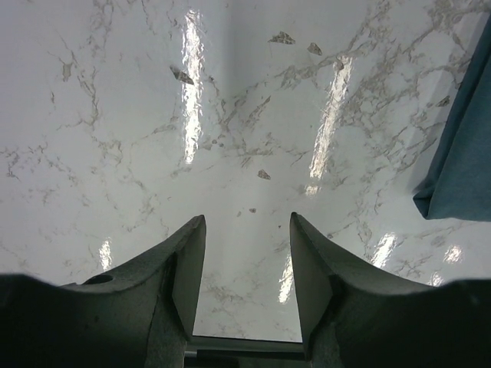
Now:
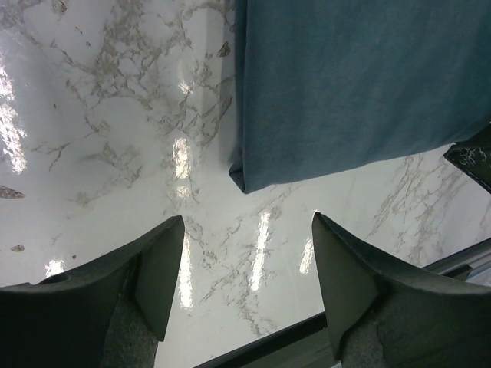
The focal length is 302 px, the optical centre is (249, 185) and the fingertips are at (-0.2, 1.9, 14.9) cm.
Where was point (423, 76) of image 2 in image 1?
out of view
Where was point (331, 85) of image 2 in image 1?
out of view
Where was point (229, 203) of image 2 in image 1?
[401, 221]
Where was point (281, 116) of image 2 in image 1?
[482, 165]
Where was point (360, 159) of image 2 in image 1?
out of view
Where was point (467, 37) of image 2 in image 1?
out of view
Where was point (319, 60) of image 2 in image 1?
out of view
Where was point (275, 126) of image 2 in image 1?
[473, 171]
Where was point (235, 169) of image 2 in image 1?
[420, 197]
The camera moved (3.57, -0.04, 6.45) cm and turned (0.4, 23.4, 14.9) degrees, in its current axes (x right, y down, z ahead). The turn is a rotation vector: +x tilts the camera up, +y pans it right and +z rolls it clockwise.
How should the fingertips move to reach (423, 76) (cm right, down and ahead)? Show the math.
In image 1: out of view, so can't triangulate
Depth by eye: about 22.4 cm
Right of the camera: about 13.1 cm
Down from the camera: about -8.2 cm
From the fingertips = (right, down, depth) - fingertips = (13.1, -8.2, 22.4) - (-0.2, 1.9, 14.9) = (13.3, -10.1, 7.5) cm
Between the fingers? no
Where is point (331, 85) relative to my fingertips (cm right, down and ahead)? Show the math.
In image 1: out of view, so can't triangulate
Depth by eye: about 17.8 cm
Right of the camera = (x - centre x) * depth / focal length = (331 - 249) * 17.8 / 302 = 4.8 cm
Down from the camera = (y - centre y) * depth / focal length = (85 - 185) * 17.8 / 302 = -5.9 cm
From the fingertips = (right, down, depth) - fingertips = (4.8, -5.9, 17.8) - (-0.2, 1.9, 14.9) = (5.0, -7.8, 2.9) cm
Between the fingers? no
